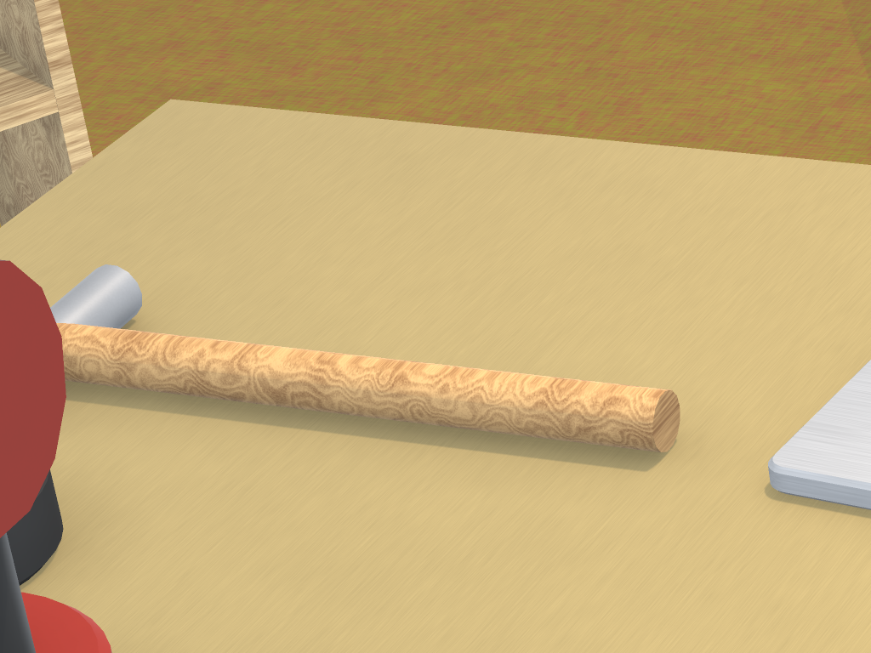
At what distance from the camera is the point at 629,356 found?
1474 mm

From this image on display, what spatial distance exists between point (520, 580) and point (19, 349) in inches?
9.16

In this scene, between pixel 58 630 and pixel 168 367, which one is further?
pixel 168 367

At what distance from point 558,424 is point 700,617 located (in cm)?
14.2

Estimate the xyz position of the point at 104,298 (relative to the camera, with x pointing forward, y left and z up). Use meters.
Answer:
(1.550, 0.144, 0.012)

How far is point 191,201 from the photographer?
5.516 ft

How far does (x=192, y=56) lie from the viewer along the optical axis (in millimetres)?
4013

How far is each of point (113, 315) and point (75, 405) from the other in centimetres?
5.6

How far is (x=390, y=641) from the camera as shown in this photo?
51.37 inches

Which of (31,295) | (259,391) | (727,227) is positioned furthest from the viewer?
(727,227)

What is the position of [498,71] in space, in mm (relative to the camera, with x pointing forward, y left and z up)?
(3837, -67, 275)

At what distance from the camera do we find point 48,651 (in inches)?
49.87

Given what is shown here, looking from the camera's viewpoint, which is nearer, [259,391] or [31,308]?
[31,308]

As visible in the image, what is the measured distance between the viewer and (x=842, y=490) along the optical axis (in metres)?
1.33

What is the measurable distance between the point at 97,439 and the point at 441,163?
0.27m

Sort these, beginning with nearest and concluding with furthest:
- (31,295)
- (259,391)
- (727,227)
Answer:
1. (31,295)
2. (259,391)
3. (727,227)

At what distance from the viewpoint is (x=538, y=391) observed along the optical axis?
1408mm

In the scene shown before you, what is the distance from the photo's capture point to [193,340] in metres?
1.49

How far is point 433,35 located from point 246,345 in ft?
8.20

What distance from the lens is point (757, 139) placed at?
357.8cm

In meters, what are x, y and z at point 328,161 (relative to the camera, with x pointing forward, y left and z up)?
(1.698, 0.051, 0.079)

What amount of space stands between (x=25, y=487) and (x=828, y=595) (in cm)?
29.5

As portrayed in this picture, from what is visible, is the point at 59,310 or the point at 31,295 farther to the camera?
the point at 59,310
